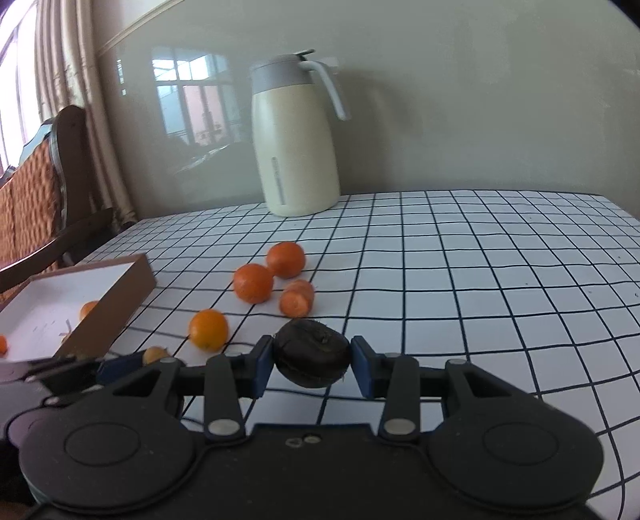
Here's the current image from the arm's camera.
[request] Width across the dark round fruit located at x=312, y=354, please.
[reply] about 1.4 in
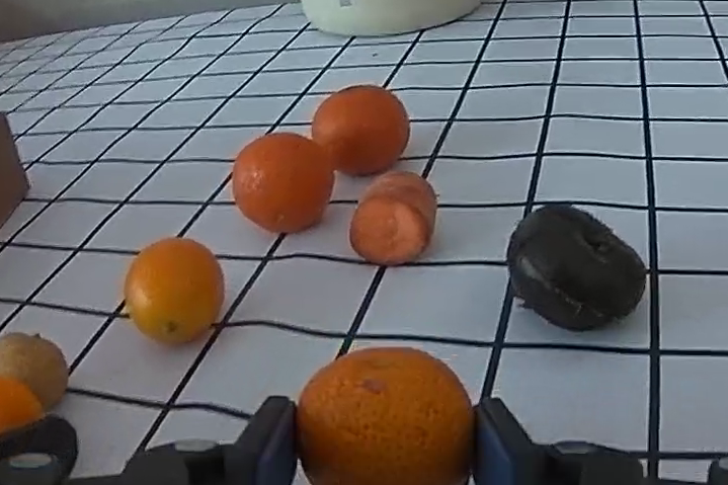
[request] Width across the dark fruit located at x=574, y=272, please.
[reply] about 1.7 in
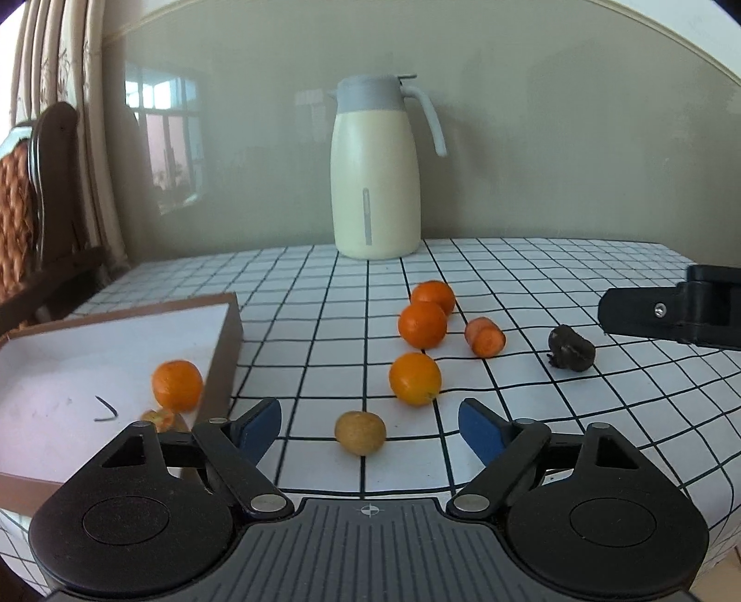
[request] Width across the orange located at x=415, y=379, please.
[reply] about 1.4 in
